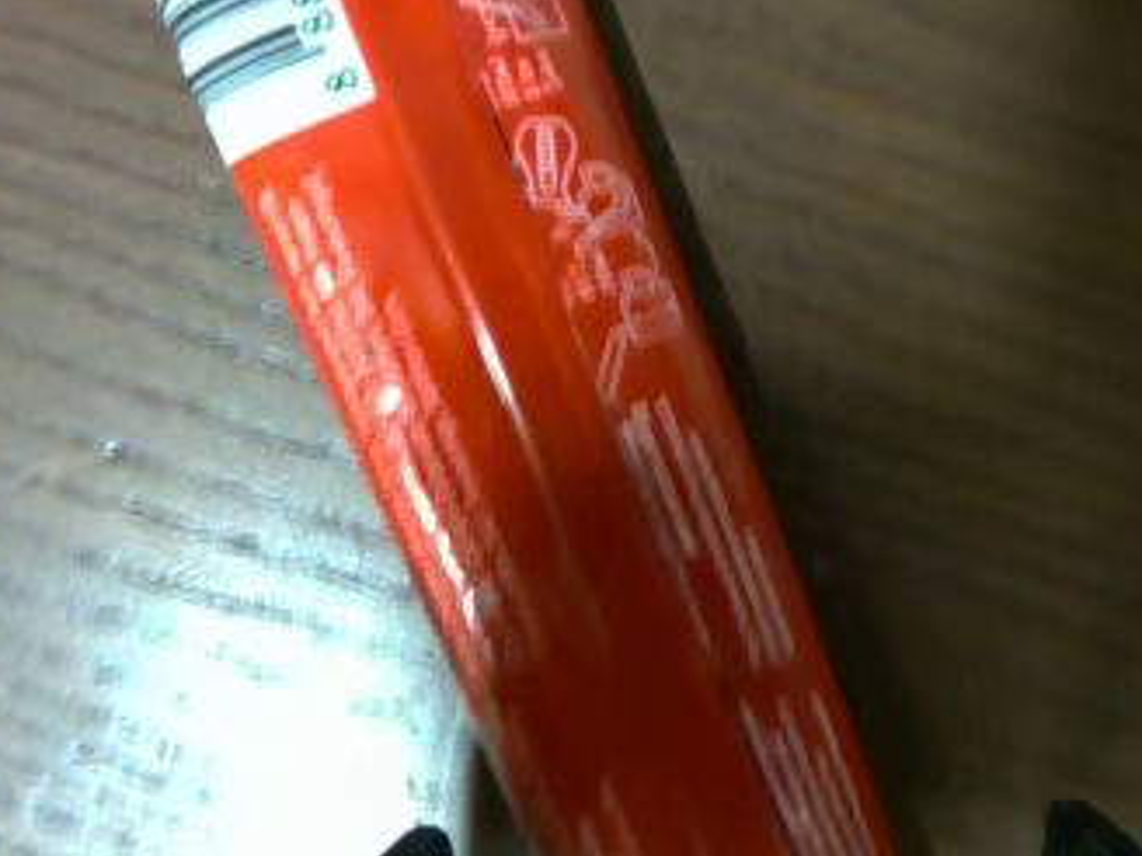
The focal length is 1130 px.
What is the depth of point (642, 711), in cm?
8.8
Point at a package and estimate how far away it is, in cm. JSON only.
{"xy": [374, 15], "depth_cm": 8.0}
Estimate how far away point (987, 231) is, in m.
0.09
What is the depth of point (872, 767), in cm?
10.3
